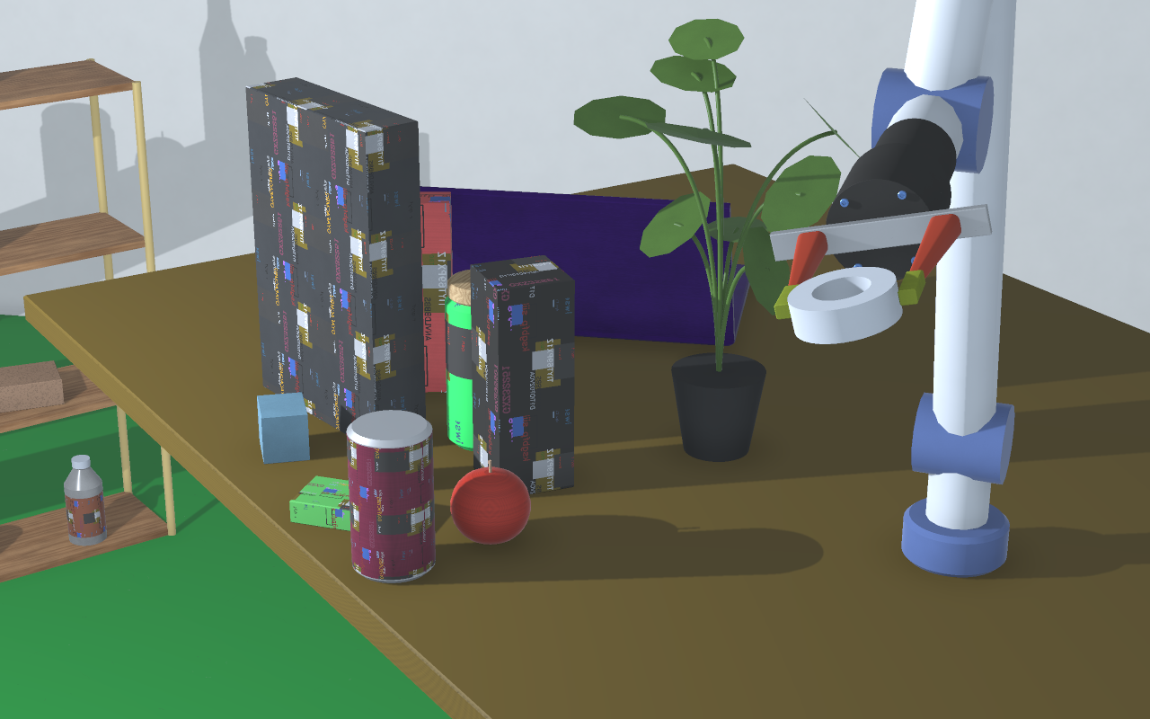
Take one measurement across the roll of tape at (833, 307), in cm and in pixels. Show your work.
Real span ≈ 5.7 cm
Edges: (791, 316), (898, 294)
Apparent span = √((898 − 791)² + (316 − 294)²) = 109 px
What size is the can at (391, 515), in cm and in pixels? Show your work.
Real span ≈ 13.4 cm
Edges: (389, 410), (393, 582)
Apparent span = √((393 − 389)² + (582 − 410)²) = 172 px
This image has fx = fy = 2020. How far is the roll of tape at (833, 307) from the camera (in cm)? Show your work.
Depth = focal length × real span / apparent span = 2020 × 5.7 / 109 = 105.6 cm
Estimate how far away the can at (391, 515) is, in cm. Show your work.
Depth = focal length × real span / apparent span = 2020 × 13.4 / 172 = 157.4 cm
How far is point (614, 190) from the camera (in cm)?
253.4
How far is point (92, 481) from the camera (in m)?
3.366
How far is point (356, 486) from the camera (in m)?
1.555
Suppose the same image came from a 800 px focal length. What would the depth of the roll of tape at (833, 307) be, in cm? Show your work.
Depth = focal length × real span / apparent span = 800 × 5.7 / 109 = 41.8 cm
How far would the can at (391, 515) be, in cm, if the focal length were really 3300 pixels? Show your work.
Depth = focal length × real span / apparent span = 3300 × 13.4 / 172 = 257.1 cm
